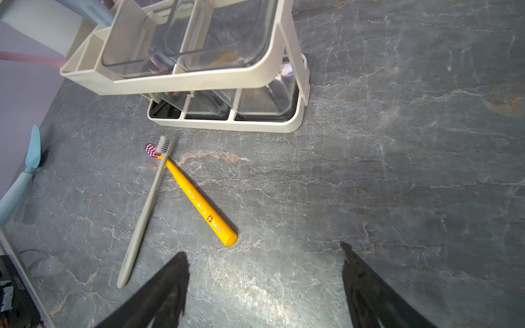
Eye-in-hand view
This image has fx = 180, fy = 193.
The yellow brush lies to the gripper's left.
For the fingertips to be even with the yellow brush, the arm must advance eight centimetres.
